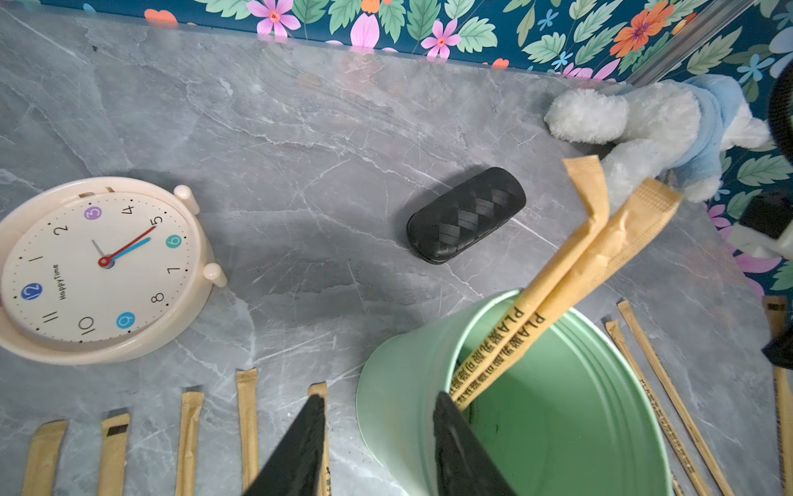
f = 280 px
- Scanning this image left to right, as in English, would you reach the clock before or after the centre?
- before
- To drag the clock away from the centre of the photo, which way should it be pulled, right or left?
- left
